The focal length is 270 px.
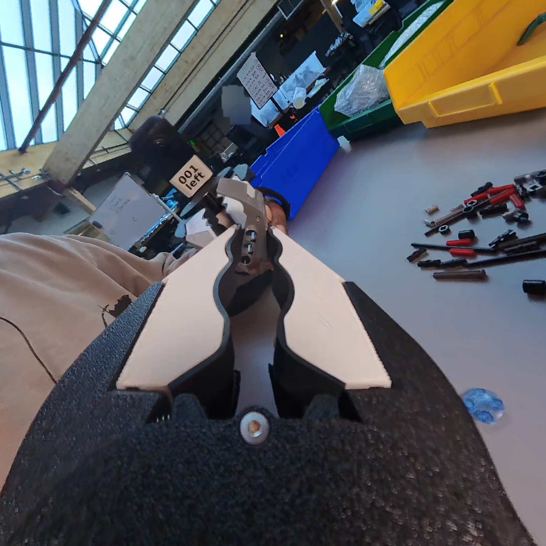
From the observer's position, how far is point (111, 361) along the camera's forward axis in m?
0.067

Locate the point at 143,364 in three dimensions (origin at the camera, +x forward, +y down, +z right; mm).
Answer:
(67, 23, -33)

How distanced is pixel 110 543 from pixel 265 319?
29.8 centimetres

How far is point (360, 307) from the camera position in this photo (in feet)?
0.287

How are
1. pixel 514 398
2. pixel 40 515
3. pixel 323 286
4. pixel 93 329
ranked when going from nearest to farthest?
pixel 40 515 < pixel 323 286 < pixel 514 398 < pixel 93 329

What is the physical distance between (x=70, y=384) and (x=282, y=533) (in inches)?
2.12

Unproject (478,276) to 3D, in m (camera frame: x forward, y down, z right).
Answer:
(0.186, 0.001, 0.134)

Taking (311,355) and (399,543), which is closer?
(399,543)

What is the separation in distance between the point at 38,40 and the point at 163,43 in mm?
2318

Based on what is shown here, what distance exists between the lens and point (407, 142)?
0.398m

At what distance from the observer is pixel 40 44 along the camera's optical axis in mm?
4195

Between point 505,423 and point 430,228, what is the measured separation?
161 mm

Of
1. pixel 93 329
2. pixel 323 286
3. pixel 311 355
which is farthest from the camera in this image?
pixel 93 329

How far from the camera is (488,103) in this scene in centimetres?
26.3

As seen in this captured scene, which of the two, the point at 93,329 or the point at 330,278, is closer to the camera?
the point at 330,278

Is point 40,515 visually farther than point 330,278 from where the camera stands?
No

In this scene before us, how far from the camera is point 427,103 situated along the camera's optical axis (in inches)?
12.51

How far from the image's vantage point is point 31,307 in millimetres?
275

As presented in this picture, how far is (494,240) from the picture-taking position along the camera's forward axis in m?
0.192

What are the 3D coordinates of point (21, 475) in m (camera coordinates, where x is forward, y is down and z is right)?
(0.048, 0.036, -0.046)

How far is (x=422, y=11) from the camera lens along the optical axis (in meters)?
0.537

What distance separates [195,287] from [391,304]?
0.179 meters
